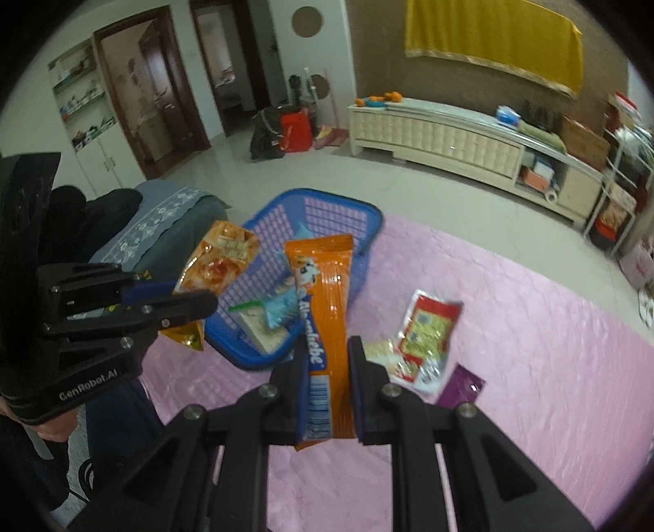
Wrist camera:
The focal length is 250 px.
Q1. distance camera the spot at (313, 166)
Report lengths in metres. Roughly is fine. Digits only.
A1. 1.57

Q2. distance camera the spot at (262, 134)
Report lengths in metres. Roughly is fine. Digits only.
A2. 1.59

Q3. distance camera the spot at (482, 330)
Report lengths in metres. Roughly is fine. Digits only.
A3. 0.32

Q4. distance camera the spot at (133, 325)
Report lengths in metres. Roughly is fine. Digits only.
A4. 0.09

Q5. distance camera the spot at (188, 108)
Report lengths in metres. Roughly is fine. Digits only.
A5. 1.94

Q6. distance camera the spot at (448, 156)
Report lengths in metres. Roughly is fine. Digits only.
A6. 1.25

